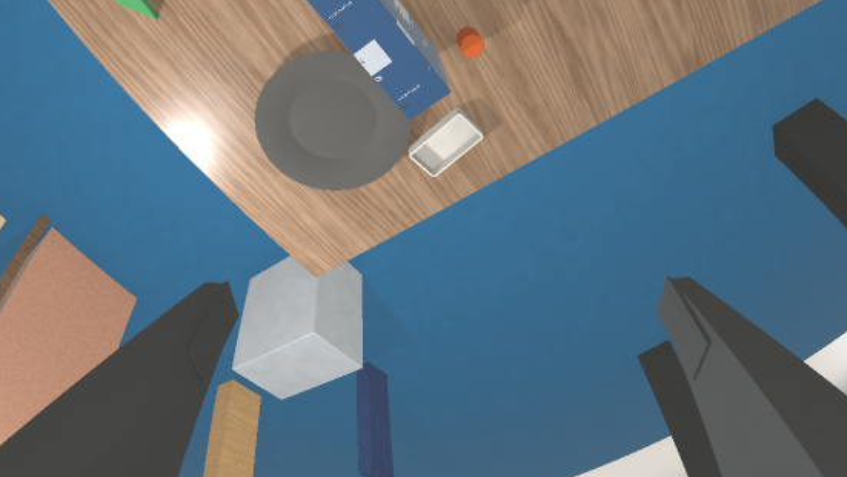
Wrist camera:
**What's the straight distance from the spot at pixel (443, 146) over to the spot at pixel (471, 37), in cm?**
16 cm

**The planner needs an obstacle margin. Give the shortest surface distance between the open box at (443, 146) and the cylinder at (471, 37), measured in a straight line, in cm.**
8 cm

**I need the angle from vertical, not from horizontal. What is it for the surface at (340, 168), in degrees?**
70 deg

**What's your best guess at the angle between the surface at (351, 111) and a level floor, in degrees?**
0 deg

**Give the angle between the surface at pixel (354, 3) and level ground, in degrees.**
0 deg

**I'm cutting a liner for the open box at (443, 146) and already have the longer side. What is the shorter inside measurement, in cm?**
4 cm

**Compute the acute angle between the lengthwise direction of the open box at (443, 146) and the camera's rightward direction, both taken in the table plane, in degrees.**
43 deg

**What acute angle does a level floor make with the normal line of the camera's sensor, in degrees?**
48 deg

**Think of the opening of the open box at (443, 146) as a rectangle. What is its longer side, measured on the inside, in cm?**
8 cm

